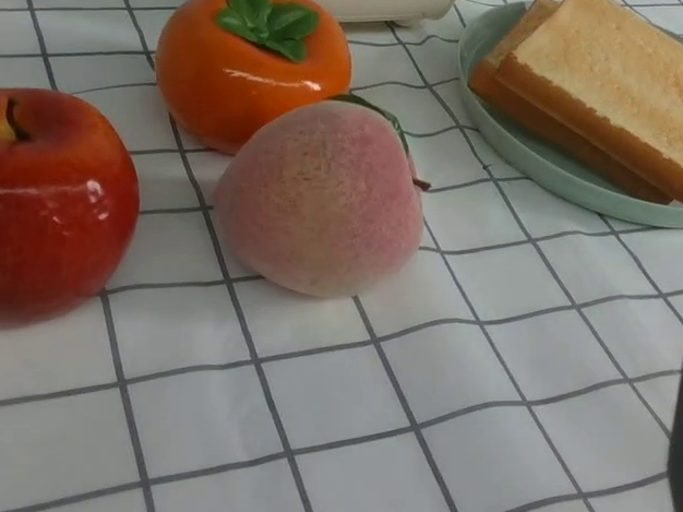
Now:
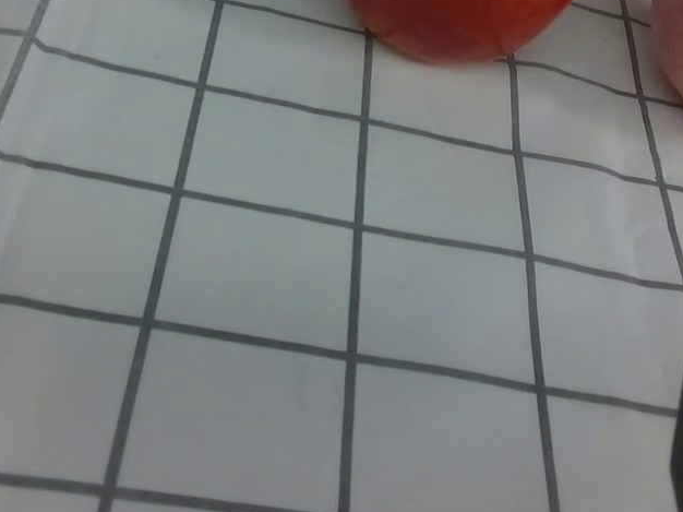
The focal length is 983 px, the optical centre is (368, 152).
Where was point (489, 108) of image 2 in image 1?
[88, 347]
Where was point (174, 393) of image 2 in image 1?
out of view
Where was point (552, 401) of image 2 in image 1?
out of view
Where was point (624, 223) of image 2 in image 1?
[228, 411]
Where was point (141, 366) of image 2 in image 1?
out of view
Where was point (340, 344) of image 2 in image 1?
out of view
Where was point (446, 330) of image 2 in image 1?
out of view
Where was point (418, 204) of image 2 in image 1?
[35, 473]
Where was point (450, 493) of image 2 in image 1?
out of view
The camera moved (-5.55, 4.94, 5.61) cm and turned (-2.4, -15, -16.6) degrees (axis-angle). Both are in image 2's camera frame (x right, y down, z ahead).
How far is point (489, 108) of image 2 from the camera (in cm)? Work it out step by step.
In image 1: (88, 347)
Lens distortion: small
With the camera's turn undone = (88, 347) rotated by (2.4, 15, 16.6) degrees = (315, 250)
Parallax in x = 315 - 489 = -174 px
Pixels from centre = 315 - 368 = -53 px
Depth = (focal length * move right - pixels from centre * move ahead) / parallax = (983 * (-5.55) - (-53) * 5.61) / (-174) = (-5455.65 - (-297.33)) / (-174) = -5158.32 / (-174) = 29.6 cm
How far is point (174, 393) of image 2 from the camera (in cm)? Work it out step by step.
In image 1: out of view, so can't triangulate
Depth by eye ≈ 20.7 cm
